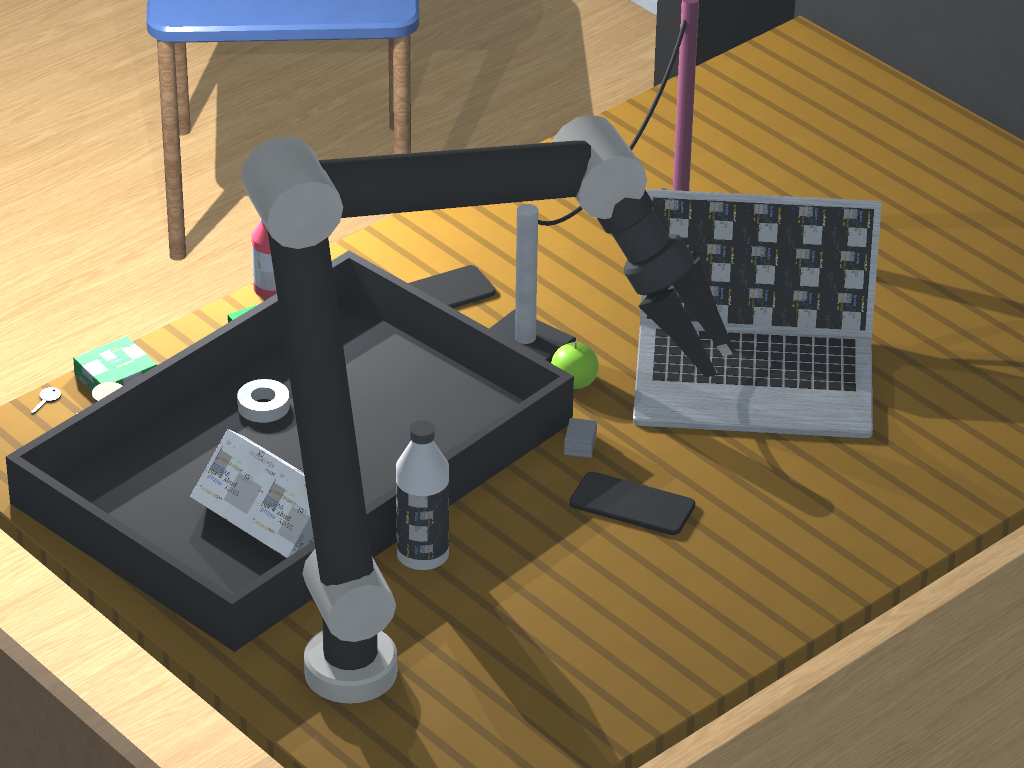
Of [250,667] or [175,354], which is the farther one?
[175,354]

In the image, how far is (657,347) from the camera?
14.920 feet

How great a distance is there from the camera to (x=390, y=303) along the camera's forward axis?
4575 millimetres

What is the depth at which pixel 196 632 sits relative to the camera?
411.4 cm

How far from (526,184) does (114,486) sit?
0.81 metres

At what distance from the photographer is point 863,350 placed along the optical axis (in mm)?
4549

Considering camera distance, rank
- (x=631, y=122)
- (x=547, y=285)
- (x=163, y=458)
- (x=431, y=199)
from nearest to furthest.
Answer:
(x=431, y=199) < (x=163, y=458) < (x=547, y=285) < (x=631, y=122)

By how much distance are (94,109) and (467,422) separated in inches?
77.37

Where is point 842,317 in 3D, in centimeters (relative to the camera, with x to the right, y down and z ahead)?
(43.5, -8.8, 456.5)

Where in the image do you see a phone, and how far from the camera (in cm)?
(632, 503), 430.1 cm

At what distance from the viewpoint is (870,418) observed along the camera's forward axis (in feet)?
14.55

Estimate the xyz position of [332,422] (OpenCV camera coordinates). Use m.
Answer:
(-0.196, 0.042, 3.782)

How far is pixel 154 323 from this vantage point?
5690 mm

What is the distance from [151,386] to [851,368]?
2.979 feet

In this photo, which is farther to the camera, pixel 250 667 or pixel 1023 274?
pixel 1023 274

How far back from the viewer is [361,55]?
20.819ft

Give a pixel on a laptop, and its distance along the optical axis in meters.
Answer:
(772,317), 4.571 meters

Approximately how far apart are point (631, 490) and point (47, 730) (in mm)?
848

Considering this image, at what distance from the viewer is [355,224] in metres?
5.92
